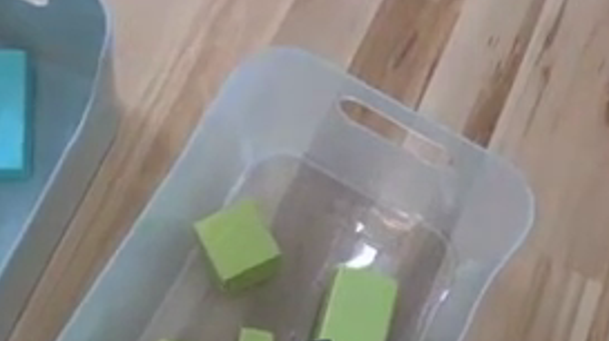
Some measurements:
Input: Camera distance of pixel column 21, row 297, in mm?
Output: 336 mm.
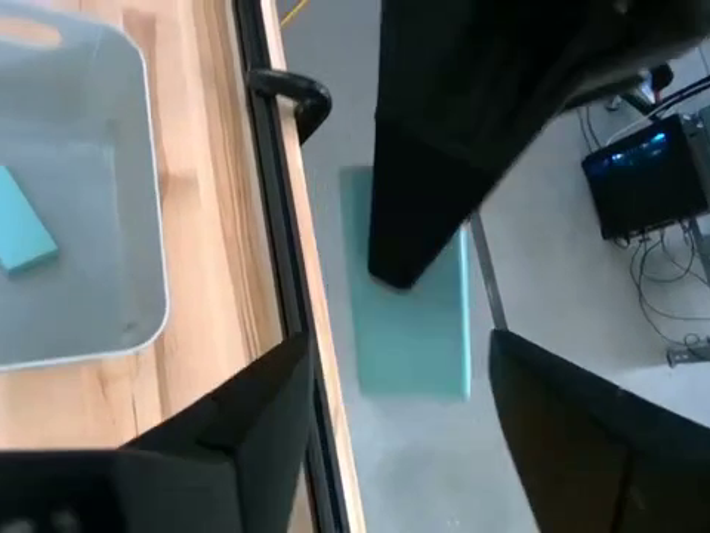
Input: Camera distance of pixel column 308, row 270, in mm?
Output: 396 mm.
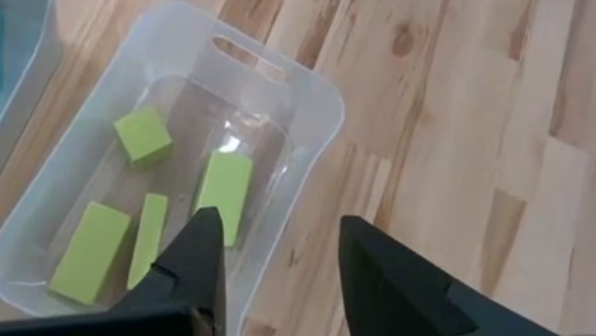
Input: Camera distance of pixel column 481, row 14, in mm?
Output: 468 mm.
